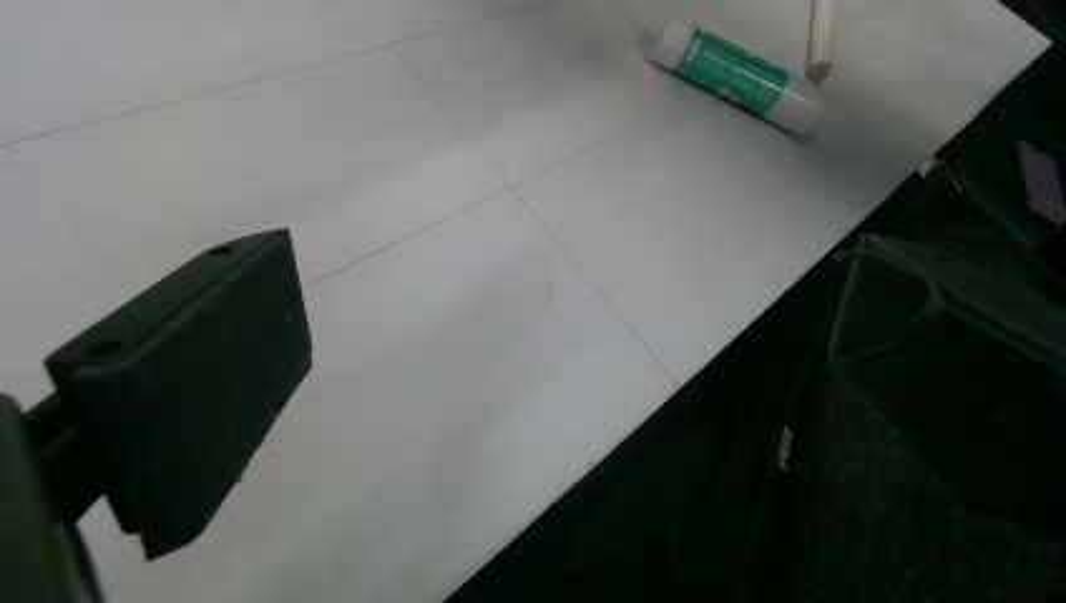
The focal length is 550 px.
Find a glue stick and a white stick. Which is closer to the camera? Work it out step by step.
Glue stick: at (695, 54), depth ≈ 28.4 cm
White stick: at (820, 54), depth ≈ 34.1 cm
Comparison: 28.4 < 34.1
Closer to the camera: glue stick
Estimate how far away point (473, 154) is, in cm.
23.3
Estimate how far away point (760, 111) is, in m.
0.296
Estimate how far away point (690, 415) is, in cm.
22.3
